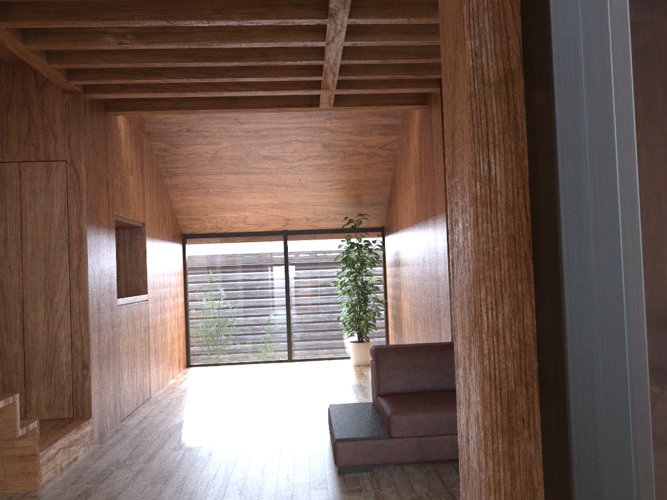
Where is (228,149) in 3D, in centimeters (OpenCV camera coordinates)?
(-111, -101, 563)

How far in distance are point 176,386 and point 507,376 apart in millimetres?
5471

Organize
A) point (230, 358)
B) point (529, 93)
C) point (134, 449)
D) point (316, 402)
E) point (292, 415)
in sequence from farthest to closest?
point (230, 358)
point (316, 402)
point (292, 415)
point (134, 449)
point (529, 93)

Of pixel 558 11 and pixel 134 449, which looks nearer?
pixel 558 11

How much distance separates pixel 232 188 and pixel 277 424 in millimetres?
2900

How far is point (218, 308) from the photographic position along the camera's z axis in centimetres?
679

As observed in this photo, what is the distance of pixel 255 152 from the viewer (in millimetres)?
5701

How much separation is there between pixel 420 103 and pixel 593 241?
4.09 metres

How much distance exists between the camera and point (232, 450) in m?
3.49

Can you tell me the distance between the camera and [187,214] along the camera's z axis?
6460mm

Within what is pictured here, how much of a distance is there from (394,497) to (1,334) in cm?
271

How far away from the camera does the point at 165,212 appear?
597cm

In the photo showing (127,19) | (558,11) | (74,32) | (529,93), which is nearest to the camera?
(558,11)

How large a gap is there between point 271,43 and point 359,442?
2.16 meters

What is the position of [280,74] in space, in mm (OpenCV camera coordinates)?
(-395, -1129, 3645)

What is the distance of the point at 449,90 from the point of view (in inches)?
24.6

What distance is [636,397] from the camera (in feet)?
1.43

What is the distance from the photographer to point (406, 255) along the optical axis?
18.0 feet

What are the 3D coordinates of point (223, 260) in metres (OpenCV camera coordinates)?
(-1.41, 0.09, 6.81)

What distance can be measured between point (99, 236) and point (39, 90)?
1016 mm

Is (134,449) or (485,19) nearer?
(485,19)

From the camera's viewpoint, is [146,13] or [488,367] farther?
[146,13]

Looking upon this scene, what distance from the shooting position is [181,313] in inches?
257
